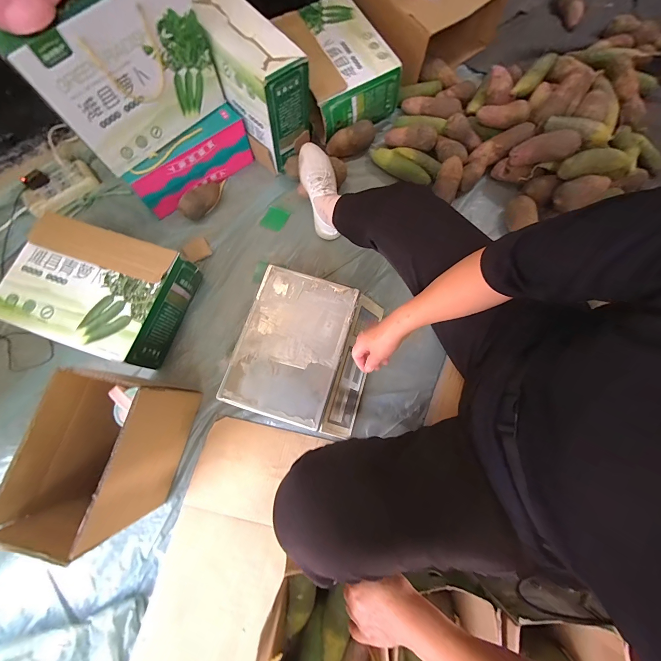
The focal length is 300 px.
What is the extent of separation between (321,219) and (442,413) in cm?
57.0

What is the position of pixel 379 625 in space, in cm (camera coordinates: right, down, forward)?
(6.2, 37.8, 38.3)

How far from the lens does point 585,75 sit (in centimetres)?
86.6

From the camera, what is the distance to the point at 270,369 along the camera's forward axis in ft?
2.147

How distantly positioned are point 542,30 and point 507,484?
5.184 feet

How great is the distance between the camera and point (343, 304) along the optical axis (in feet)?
2.269

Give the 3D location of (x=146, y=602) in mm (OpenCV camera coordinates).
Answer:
(-391, 575, 634)

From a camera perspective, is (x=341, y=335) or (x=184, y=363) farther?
(x=184, y=363)

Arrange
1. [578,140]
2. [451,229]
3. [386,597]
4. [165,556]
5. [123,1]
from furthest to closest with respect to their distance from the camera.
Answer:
[578,140], [165,556], [123,1], [451,229], [386,597]

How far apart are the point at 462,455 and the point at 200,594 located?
64.6 cm

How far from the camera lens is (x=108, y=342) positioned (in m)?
0.636

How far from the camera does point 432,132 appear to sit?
91.0 cm

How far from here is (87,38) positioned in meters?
0.544

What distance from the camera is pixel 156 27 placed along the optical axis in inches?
23.75

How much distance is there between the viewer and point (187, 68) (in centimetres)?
69.5

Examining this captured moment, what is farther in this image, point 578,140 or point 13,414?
point 578,140

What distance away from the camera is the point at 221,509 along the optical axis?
681 mm

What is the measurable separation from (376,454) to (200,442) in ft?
1.630

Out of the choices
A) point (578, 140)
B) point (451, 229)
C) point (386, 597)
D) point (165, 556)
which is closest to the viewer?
point (386, 597)

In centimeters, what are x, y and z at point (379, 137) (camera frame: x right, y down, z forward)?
(16.1, -63.3, 98.0)

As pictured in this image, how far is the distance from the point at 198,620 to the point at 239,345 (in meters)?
0.577

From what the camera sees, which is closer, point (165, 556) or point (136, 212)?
point (165, 556)

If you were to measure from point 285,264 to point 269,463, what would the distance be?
525 mm
